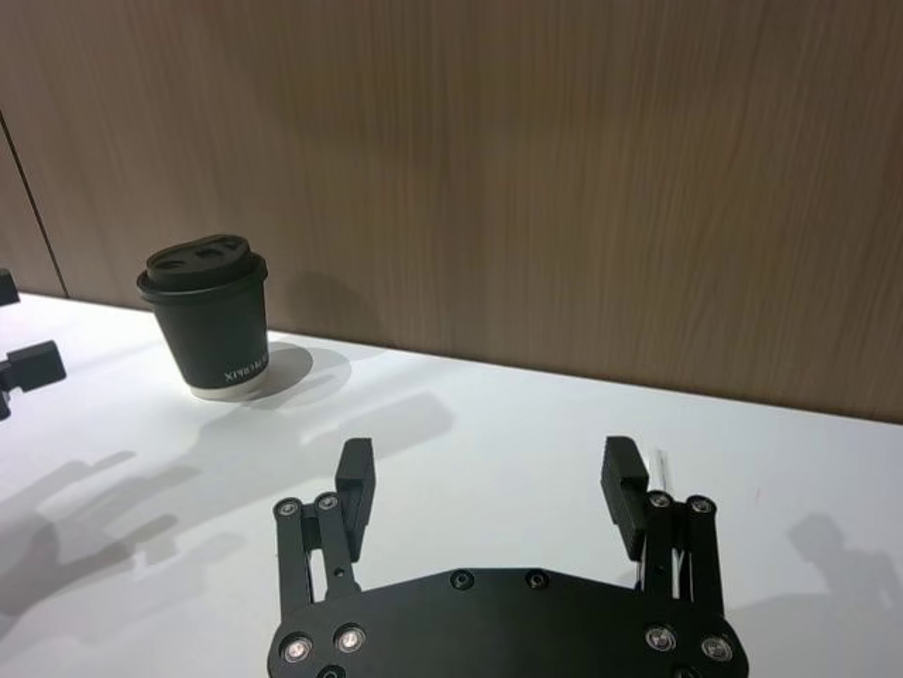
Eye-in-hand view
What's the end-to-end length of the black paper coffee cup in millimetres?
118 millimeters

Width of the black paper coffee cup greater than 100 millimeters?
nope

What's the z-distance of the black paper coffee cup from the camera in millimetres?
371 millimeters

